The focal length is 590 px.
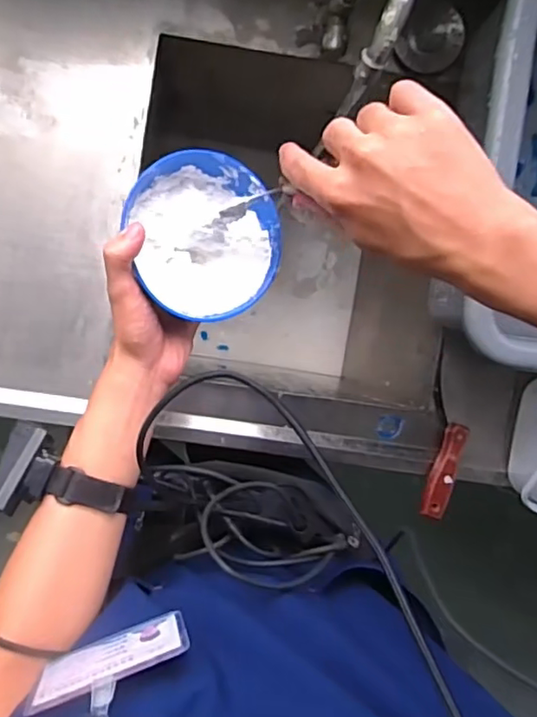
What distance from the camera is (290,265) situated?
1169mm

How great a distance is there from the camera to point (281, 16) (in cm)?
72.0

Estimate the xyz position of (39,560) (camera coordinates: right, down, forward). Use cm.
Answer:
(-16.9, 14.9, 42.2)

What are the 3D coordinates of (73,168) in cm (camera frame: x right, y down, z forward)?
(-23.5, -22.8, 68.7)

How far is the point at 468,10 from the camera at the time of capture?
74.7cm

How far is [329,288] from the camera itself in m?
1.205

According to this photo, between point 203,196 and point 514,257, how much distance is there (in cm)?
25.5

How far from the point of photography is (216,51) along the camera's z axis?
2.835 ft

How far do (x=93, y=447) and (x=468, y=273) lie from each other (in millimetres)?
289

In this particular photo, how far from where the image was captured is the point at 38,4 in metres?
0.682

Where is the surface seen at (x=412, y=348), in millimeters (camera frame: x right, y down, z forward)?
(204, -15, 890)

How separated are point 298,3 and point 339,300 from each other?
23.47 inches

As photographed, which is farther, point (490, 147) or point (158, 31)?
point (158, 31)

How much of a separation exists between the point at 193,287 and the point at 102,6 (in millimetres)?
437

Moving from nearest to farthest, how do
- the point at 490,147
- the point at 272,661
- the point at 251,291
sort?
1. the point at 272,661
2. the point at 251,291
3. the point at 490,147

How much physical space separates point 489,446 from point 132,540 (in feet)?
1.671

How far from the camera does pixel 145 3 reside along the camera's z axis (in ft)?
2.286

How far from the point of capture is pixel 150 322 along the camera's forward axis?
45.5 centimetres

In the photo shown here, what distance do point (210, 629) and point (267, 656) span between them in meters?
0.060

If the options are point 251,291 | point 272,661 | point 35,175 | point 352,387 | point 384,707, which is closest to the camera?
point 384,707

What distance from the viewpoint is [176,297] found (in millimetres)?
484

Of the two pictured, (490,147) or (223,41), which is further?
(223,41)

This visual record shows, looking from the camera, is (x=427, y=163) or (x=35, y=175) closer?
(x=427, y=163)
